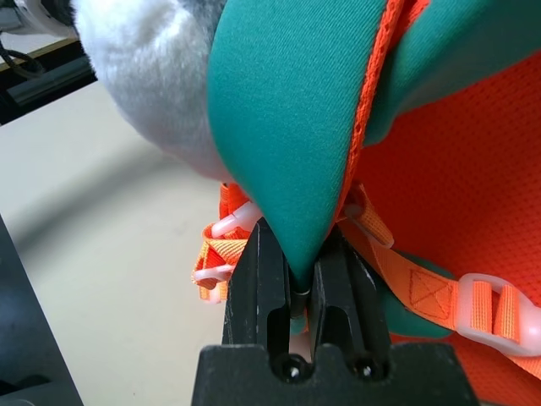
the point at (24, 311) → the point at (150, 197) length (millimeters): 173
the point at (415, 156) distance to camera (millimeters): 140
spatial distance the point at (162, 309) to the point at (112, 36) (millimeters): 251
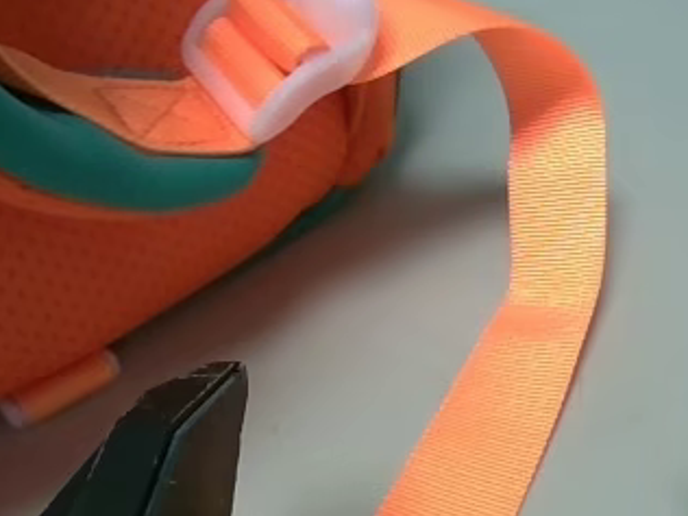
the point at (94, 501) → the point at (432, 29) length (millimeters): 134
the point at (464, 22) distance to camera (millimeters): 192
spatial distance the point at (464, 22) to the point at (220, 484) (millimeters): 121
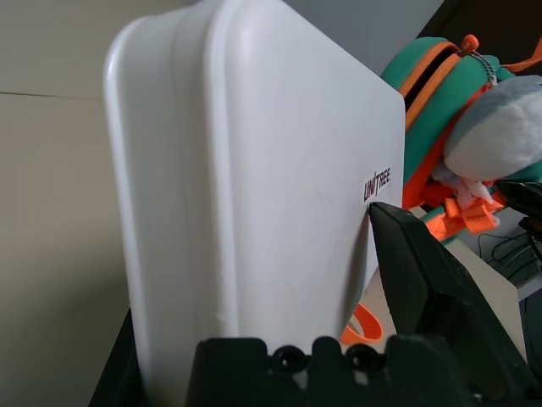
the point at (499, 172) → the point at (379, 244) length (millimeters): 248
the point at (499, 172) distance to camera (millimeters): 298
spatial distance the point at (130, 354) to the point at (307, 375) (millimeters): 44
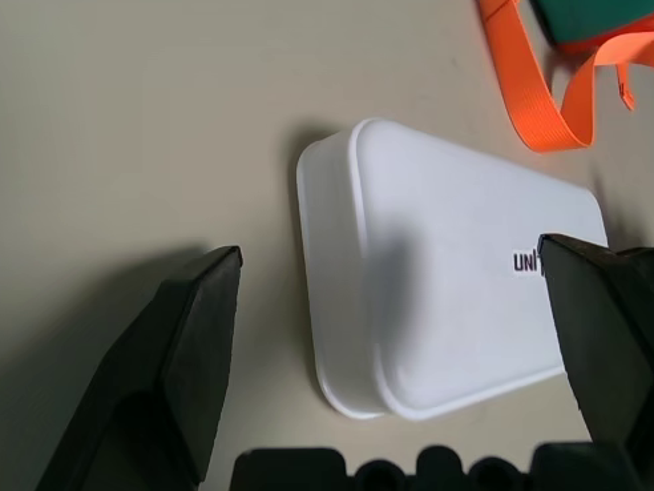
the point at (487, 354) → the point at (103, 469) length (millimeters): 136
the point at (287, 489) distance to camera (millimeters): 63
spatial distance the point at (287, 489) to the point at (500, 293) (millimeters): 146
